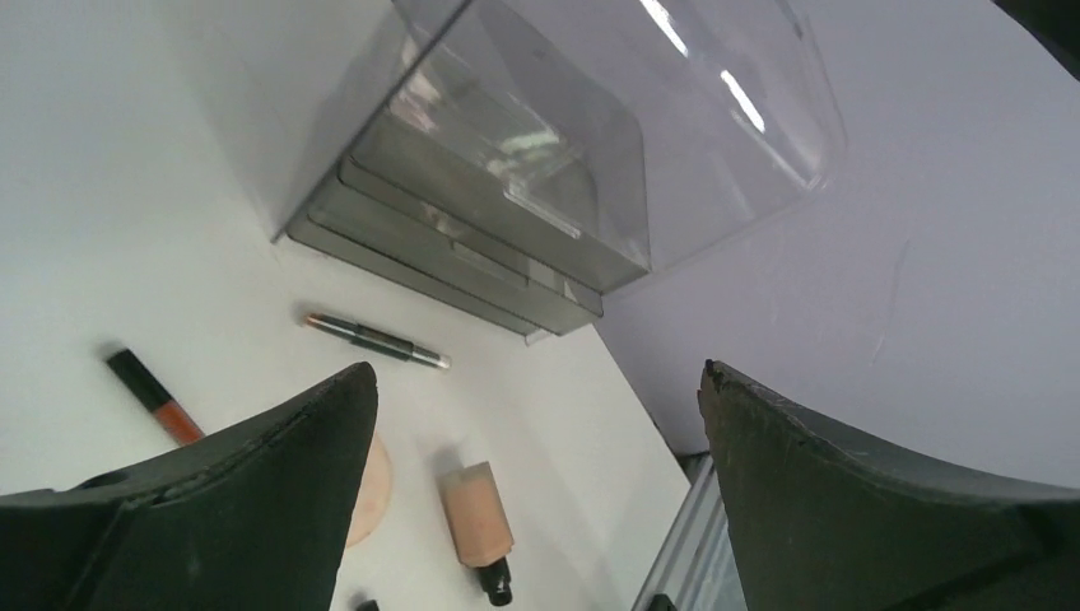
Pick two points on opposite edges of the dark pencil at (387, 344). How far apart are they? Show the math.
Actual size ≈ 11.9 cm
Opposite edges: (305, 317), (450, 365)
Size in pixels = sqrt((450 - 305)^2 + (365 - 317)^2) = 153 px
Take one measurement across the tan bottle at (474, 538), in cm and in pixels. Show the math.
Actual size ≈ 4.2 cm
Opposite edges: (455, 545), (510, 528)
Size in pixels = sqrt((510 - 455)^2 + (545 - 528)^2) = 58 px
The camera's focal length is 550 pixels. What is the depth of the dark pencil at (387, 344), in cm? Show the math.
Depth = focal length * actual size / size in pixels = 550 * 11.9 / 153 = 42.8 cm
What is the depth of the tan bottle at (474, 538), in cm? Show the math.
Depth = focal length * actual size / size in pixels = 550 * 4.2 / 58 = 39.8 cm
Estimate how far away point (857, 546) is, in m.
0.075
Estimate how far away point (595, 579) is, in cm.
48.9
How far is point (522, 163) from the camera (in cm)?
36.2
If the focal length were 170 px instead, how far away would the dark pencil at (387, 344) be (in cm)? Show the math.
Depth = focal length * actual size / size in pixels = 170 * 11.9 / 153 = 13.2 cm
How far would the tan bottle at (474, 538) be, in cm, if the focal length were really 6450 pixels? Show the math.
Depth = focal length * actual size / size in pixels = 6450 * 4.2 / 58 = 467.1 cm
